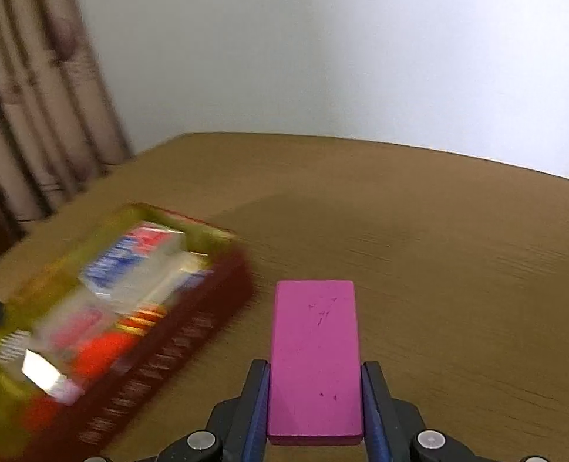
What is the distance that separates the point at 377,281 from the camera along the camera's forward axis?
0.255 metres

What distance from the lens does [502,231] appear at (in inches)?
10.50

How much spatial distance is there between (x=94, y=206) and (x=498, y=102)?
59.0 cm

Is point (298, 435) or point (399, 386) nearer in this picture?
point (298, 435)

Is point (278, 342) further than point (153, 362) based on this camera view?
No

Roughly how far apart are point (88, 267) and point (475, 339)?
0.312 metres

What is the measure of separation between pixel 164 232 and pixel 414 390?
23.4 centimetres

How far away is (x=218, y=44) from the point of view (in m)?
0.533

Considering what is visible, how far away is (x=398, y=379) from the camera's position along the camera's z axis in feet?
0.612

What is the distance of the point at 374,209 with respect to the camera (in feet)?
1.094

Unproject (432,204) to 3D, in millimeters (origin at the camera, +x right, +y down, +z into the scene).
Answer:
(138, -28, 321)

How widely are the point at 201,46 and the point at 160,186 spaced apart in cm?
25.8

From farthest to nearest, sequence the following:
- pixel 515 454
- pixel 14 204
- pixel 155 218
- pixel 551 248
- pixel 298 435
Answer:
pixel 14 204
pixel 155 218
pixel 551 248
pixel 515 454
pixel 298 435

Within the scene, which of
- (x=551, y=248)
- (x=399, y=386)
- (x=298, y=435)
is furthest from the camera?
(x=551, y=248)

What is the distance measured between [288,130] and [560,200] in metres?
0.403

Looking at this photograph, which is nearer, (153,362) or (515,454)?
(515,454)

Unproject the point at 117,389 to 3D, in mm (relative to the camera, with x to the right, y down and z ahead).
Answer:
(-102, 90, 185)

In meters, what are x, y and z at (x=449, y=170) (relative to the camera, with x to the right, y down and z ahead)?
(0.180, -0.071, 0.368)

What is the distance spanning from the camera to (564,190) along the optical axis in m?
0.298

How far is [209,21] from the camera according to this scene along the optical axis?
0.515 meters

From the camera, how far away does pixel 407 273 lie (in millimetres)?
255

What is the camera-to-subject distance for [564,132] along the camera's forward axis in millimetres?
298

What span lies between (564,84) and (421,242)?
9.59 inches
